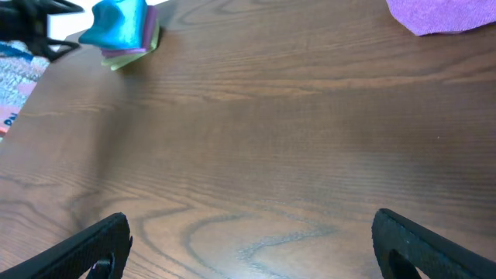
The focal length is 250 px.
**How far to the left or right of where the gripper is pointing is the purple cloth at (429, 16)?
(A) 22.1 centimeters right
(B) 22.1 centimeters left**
A

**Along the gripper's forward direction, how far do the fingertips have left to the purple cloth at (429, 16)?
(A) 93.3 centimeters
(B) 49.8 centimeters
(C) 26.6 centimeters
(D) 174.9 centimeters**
C

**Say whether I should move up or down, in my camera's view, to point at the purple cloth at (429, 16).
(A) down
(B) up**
B

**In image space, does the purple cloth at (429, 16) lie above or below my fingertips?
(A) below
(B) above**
B

